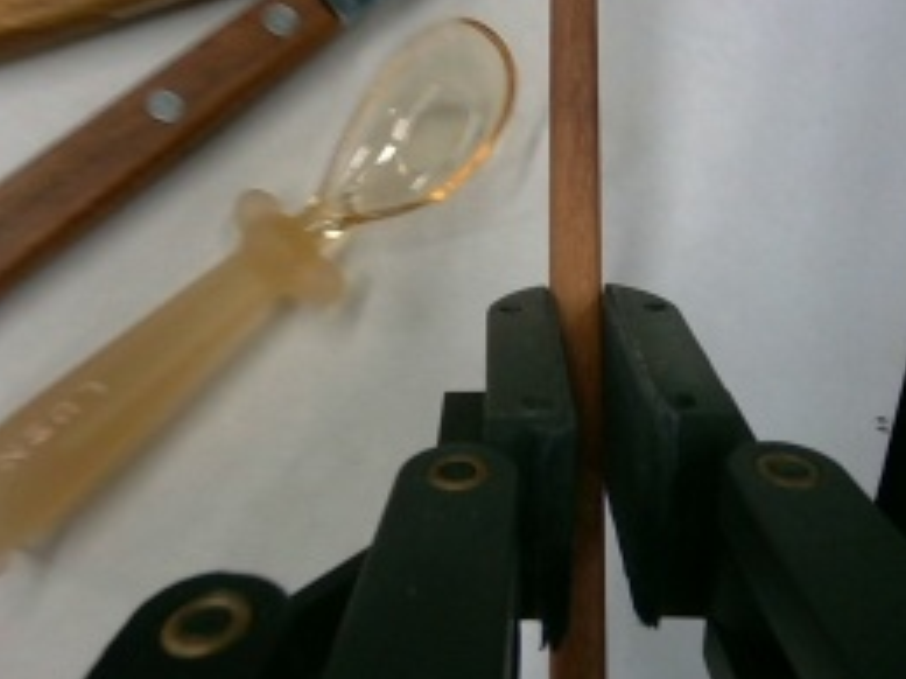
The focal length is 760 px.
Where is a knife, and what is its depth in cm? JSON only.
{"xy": [12, 229], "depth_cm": 13.9}
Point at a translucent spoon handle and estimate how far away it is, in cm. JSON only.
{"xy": [15, 481], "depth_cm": 12.7}
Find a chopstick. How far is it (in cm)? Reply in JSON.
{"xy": [578, 659], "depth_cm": 8.7}
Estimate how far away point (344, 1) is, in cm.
15.1
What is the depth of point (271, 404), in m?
0.14
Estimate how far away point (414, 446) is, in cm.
14.3
